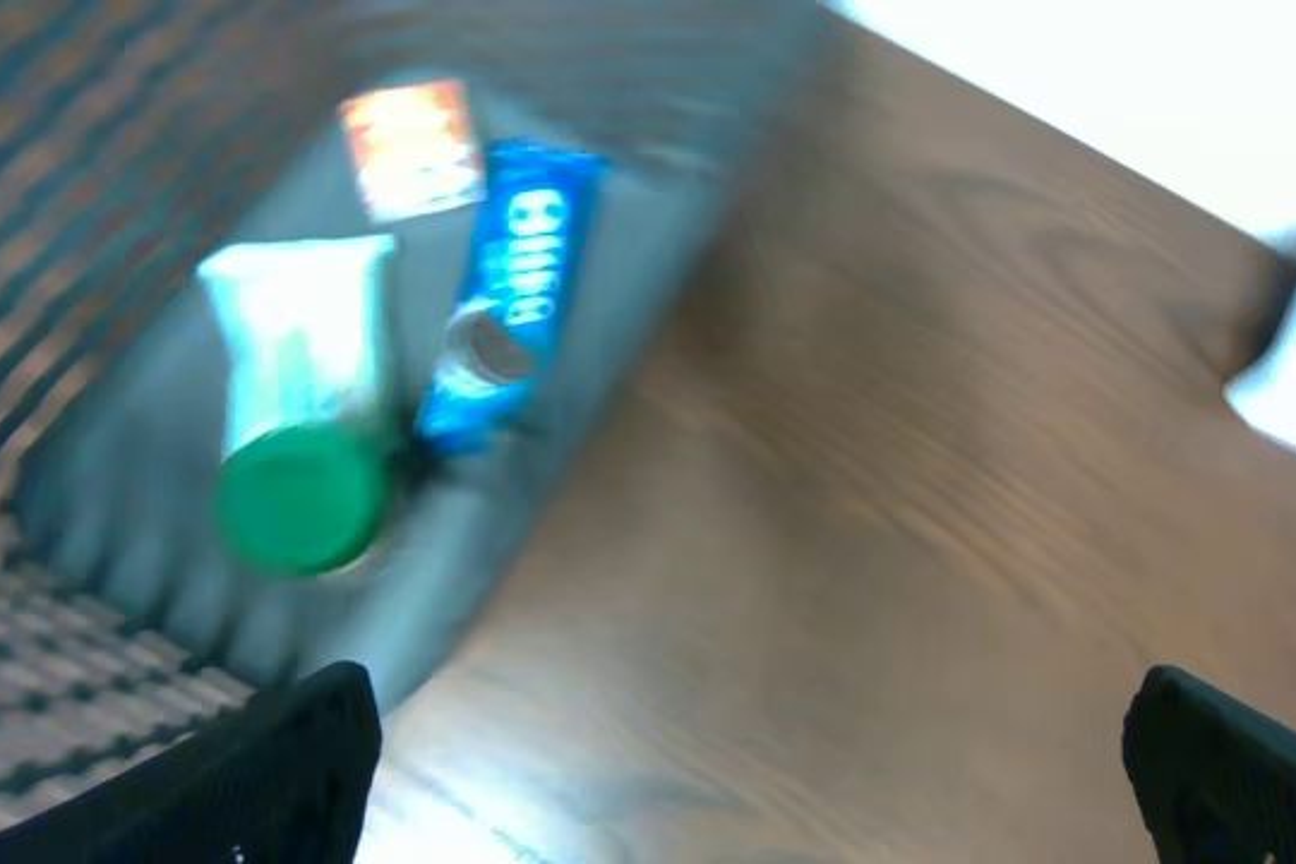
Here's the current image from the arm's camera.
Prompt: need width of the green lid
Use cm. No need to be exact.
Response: About 7 cm

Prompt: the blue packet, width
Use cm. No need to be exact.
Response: About 6 cm

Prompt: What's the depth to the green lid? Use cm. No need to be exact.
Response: About 34 cm

